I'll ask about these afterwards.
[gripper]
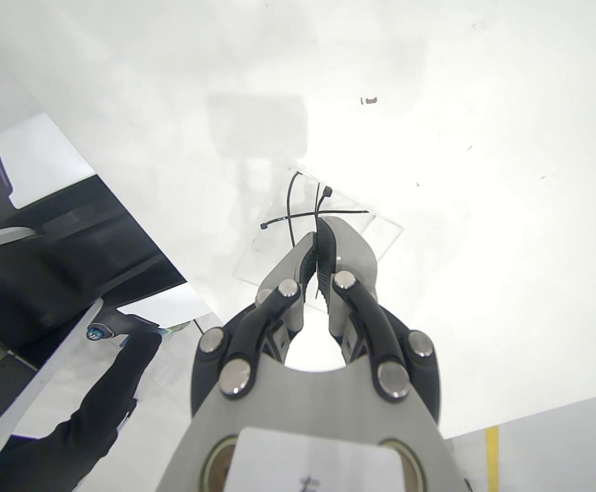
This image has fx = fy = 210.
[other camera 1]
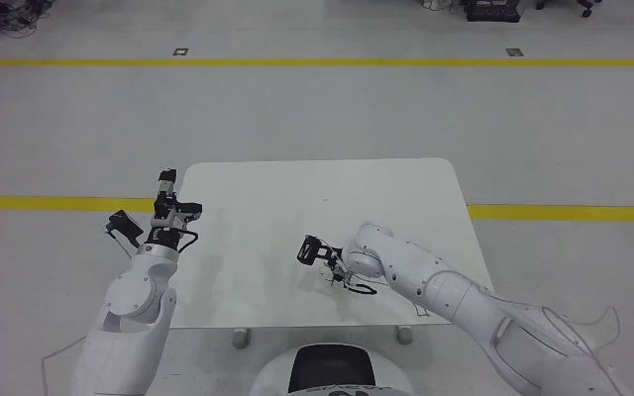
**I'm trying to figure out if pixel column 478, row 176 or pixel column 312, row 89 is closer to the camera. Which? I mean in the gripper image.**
Pixel column 312, row 89.

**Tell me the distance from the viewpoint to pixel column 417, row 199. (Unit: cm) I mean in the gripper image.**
18.4 cm.

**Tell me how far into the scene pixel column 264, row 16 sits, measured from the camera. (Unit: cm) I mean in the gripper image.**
13.1 cm.

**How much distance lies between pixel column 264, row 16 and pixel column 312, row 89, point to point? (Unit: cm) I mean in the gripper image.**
4.8 cm.

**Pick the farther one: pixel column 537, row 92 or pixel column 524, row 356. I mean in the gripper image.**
Pixel column 524, row 356.

